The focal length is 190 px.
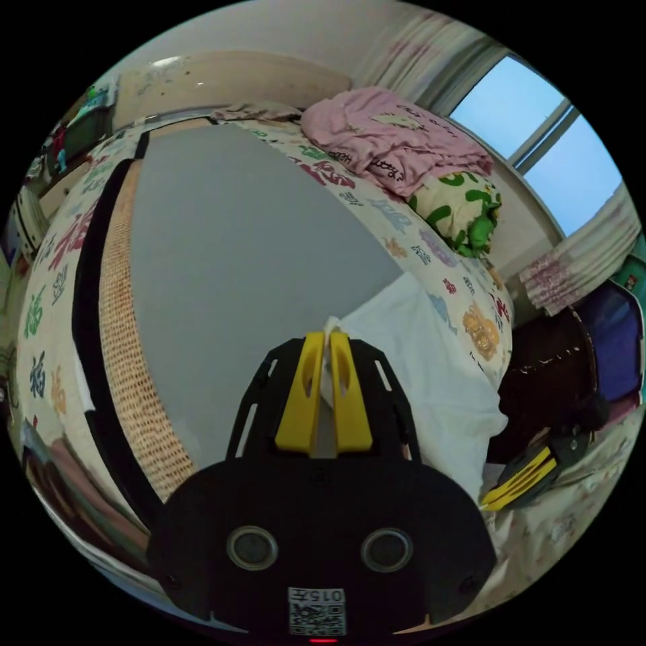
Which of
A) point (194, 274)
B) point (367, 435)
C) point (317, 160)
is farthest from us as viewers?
point (317, 160)

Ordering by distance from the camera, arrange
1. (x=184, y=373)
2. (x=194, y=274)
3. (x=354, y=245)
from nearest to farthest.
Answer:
1. (x=184, y=373)
2. (x=194, y=274)
3. (x=354, y=245)

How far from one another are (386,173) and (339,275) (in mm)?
700

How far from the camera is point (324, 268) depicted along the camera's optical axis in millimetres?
319

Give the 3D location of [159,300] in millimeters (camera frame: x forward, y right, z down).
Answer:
(194, -224, -39)

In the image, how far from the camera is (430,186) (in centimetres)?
61.1

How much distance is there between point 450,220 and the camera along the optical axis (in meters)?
0.631

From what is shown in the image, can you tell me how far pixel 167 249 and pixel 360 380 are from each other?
34.0cm

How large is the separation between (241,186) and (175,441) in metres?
0.503

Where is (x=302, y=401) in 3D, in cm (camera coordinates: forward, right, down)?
(7.5, -0.9, 3.0)

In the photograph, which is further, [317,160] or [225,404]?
[317,160]

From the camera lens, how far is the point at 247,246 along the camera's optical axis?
10.98 inches

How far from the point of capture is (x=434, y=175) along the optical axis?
0.584 m

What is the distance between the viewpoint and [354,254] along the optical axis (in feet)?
1.205

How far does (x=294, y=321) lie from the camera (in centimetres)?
25.7

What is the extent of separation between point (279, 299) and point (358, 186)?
61.1 centimetres

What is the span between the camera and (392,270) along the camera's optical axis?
396mm

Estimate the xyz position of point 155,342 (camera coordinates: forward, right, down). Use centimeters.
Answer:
(17.6, -21.0, 1.7)

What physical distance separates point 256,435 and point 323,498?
3.4 cm

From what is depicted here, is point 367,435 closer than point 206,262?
Yes

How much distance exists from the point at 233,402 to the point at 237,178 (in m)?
0.502

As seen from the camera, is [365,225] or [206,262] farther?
[365,225]

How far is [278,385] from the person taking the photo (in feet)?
0.266
